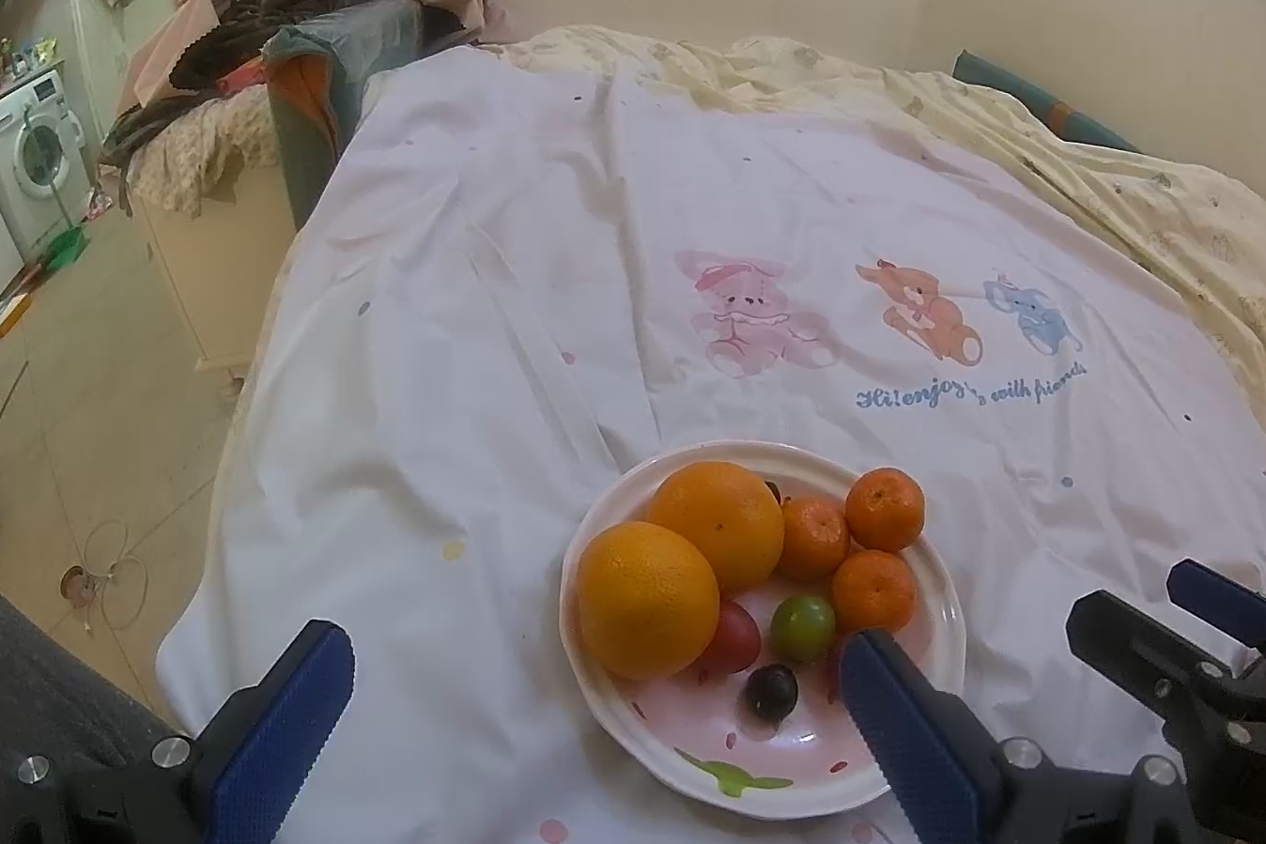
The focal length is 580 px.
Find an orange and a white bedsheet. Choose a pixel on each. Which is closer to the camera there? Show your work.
Orange: at (646, 591), depth ~ 19.7 cm
White bedsheet: at (500, 320), depth ~ 36.9 cm
Comparison: 19.7 < 36.9
Answer: orange
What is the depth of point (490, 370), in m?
0.338
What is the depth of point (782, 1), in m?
1.229
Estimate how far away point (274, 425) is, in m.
0.301
